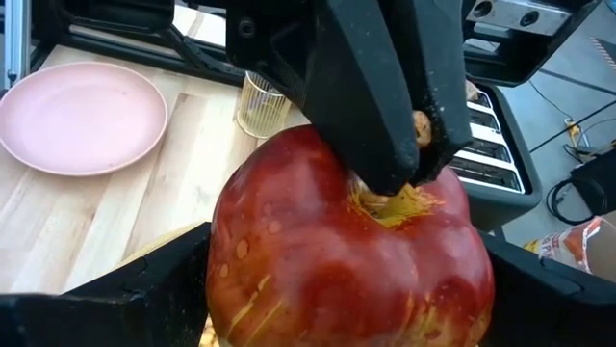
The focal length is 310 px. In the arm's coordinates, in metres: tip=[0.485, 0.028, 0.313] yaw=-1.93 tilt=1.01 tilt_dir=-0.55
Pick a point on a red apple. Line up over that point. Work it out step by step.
Red apple: pixel (346, 253)
Spot straight below the gripper: (335, 229)
Offset right in the image ≈ -0.014 m, after correcting for the viewing angle (in raw pixels, the point is right of the landing spot)
Offset up in the image ≈ -0.026 m
Image right, in the arm's axes = (cos(yaw), sin(yaw)) = (cos(-1.93), sin(-1.93)) = (-0.352, -0.936)
Image up, in the arm's axes = (-sin(yaw), cos(yaw)) = (0.936, -0.352)
Move = offset right · image right + offset up · image up = -0.014 · (-0.352, -0.936) + (-0.026) · (0.936, -0.352) = (-0.019, 0.022) m
Goal = tip + move = (0.485, 0.028) + (-0.019, 0.022) = (0.466, 0.050) m
Distance to move = √((-0.019)² + 0.022²) = 0.029 m
Lined up to begin with (within 0.02 m)? 0.029 ≥ 0.02, so no
